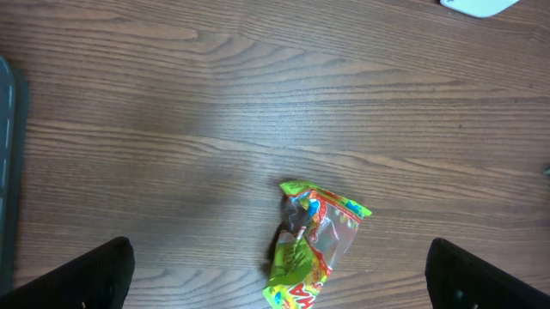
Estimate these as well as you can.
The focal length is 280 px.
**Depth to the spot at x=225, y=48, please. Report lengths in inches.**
13.1 inches.

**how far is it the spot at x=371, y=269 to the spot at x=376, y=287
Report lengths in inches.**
1.1 inches.

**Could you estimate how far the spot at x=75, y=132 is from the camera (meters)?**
0.307 meters.

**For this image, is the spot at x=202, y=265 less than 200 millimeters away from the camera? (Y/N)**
N.

